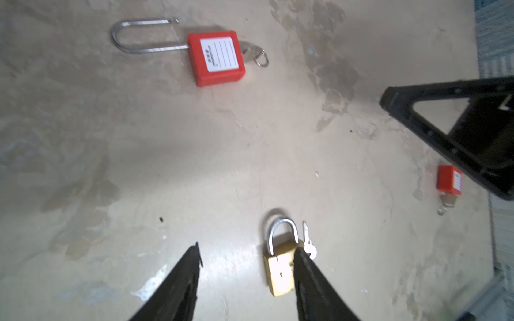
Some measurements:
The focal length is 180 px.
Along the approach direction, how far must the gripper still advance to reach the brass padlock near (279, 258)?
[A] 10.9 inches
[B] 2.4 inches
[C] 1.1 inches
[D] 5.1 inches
B
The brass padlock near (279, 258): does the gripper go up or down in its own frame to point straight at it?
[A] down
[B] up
A
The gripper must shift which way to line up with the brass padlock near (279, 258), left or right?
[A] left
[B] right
B
